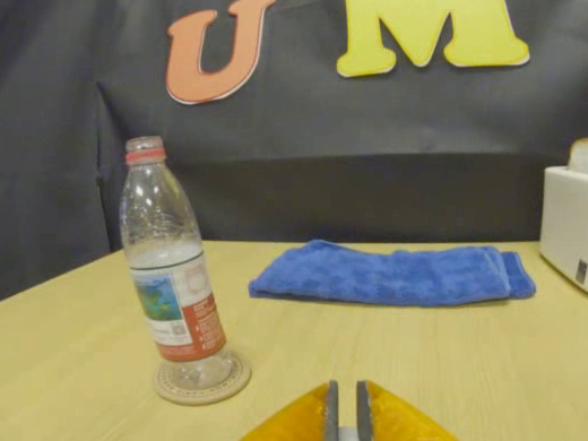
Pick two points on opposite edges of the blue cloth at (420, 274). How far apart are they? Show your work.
Actual size ≈ 37.2 cm
Edge pixels: (264, 269), (531, 279)
Size in the image = √((531 − 264)² + (279 − 269)²) = 267 px
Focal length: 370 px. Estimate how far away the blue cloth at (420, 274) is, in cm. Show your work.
Depth = focal length × actual size ÷ size in the image = 370 × 37.2 ÷ 267 = 51.6 cm
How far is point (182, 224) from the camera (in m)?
0.244
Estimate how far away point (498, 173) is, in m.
0.618
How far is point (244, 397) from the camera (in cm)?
27.1
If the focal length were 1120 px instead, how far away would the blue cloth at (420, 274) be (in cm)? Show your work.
Depth = focal length × actual size ÷ size in the image = 1120 × 37.2 ÷ 267 = 156.0 cm
